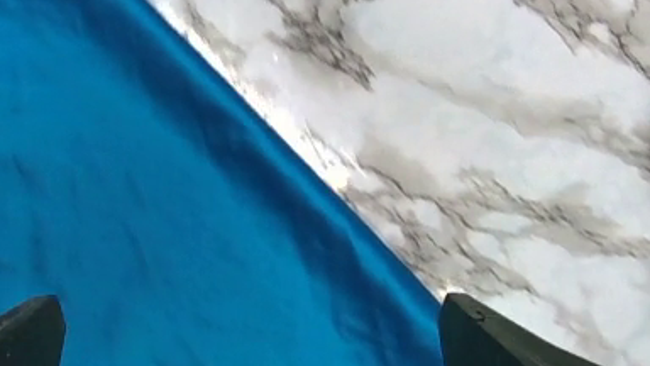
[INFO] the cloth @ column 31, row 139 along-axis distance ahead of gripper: 24 cm.
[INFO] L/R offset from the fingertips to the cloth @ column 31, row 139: Left by 15 cm.
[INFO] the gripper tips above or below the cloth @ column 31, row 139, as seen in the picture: Below.
